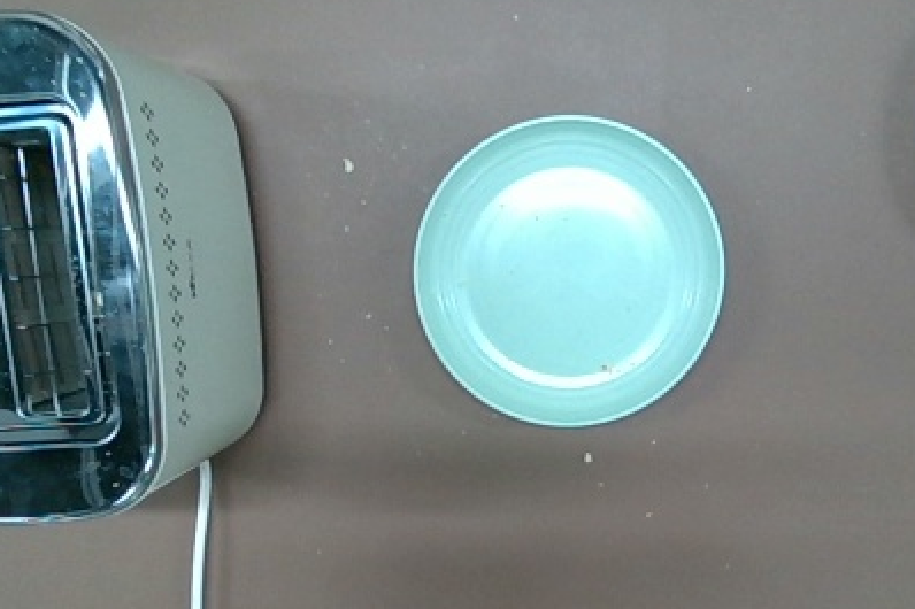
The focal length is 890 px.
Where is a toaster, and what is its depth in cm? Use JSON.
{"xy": [93, 157], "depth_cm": 42.0}
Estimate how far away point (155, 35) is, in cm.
58.6
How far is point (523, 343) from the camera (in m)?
0.597
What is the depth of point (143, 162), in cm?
43.9
